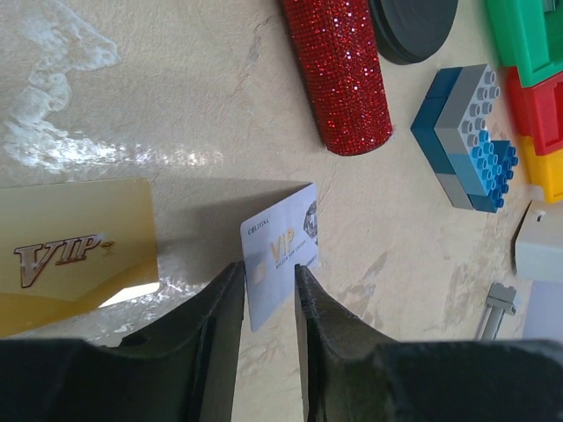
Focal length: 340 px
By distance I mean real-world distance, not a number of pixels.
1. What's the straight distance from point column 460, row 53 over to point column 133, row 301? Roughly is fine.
13 in
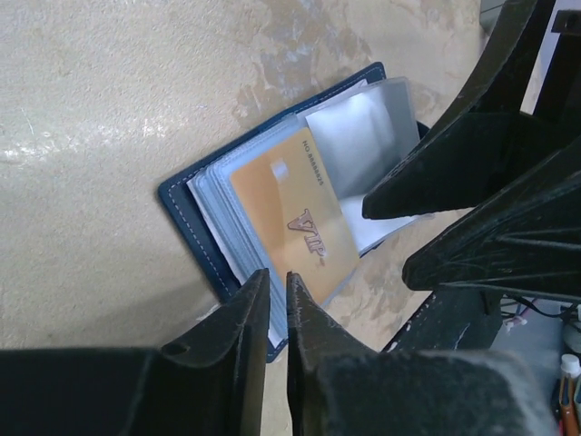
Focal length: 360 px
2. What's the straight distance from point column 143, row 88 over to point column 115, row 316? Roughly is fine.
3 in
